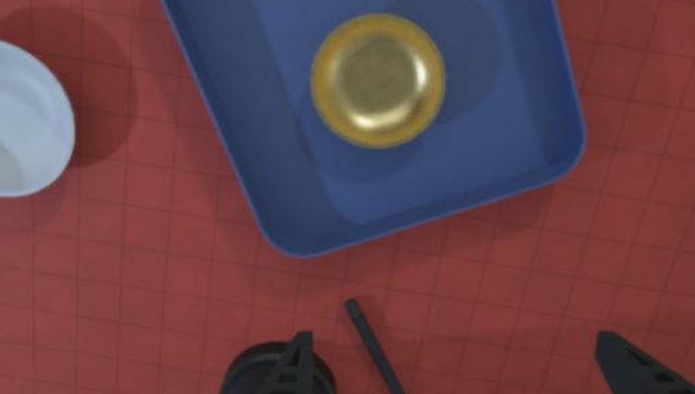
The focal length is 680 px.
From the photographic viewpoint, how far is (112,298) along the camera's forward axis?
51.1 centimetres

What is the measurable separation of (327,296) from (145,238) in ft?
0.459

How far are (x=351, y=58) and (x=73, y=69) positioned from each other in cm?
18.6

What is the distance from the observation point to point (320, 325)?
51.2 centimetres

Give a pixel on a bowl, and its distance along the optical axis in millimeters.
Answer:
(378, 81), 439 millimeters

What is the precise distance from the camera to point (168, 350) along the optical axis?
0.525m

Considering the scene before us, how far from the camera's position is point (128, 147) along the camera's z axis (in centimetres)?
46.9

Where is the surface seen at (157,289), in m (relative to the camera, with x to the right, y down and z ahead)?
(-0.143, 0.069, 0.507)

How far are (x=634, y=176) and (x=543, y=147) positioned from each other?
68mm

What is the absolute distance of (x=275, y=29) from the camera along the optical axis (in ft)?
1.425

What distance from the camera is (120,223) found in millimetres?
489

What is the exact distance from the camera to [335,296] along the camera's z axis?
503 mm

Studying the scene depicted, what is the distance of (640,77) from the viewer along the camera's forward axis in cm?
43.9

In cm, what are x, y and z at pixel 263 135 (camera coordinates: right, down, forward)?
(-5.7, -4.2, 45.9)

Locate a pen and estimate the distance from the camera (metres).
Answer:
[382,363], 0.510 metres
